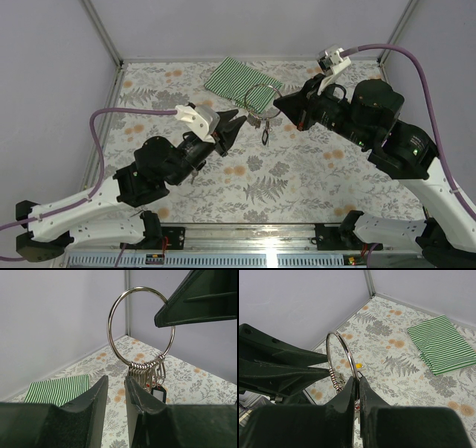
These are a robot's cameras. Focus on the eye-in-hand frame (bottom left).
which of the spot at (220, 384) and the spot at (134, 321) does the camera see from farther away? spot at (134, 321)
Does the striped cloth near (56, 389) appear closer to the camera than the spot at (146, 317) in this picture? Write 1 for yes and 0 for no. 1
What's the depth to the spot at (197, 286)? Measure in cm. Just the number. 14.2
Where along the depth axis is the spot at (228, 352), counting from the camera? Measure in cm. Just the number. 65.1
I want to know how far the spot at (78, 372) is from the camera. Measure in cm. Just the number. 75.6
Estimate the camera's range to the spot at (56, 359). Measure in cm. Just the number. 76.1
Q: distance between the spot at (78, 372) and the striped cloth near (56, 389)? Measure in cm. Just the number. 14.1
